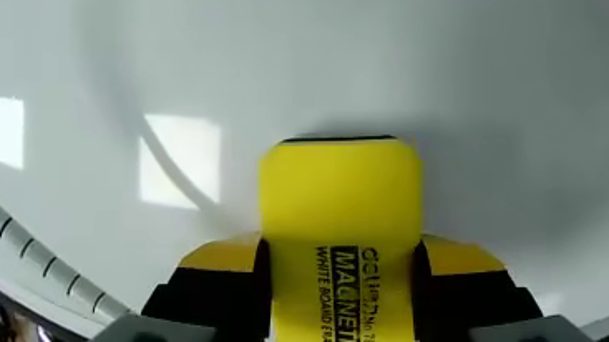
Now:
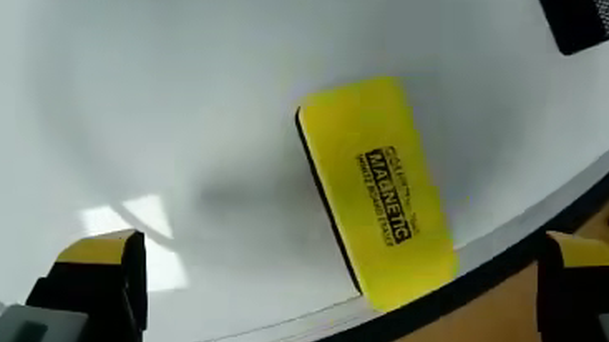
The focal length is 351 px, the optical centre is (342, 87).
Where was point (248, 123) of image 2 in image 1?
[223, 141]
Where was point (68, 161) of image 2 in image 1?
[42, 109]
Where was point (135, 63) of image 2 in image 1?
[125, 26]
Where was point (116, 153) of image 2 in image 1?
[83, 119]
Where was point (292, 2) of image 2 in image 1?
out of view
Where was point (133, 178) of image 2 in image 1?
[91, 152]
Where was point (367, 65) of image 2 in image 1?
[404, 116]
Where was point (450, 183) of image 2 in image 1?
hidden
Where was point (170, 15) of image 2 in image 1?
out of view
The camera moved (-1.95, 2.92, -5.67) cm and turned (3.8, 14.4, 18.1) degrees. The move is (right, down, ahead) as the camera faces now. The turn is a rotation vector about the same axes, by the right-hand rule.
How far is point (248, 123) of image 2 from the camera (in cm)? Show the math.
Match in image 1: (223, 141)
Lens distortion: too large to triangulate
Depth by eye ≈ 17.0 cm
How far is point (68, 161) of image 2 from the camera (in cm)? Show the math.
Match in image 1: (42, 109)
Lens distortion: too large to triangulate
Depth by eye ≈ 14.1 cm
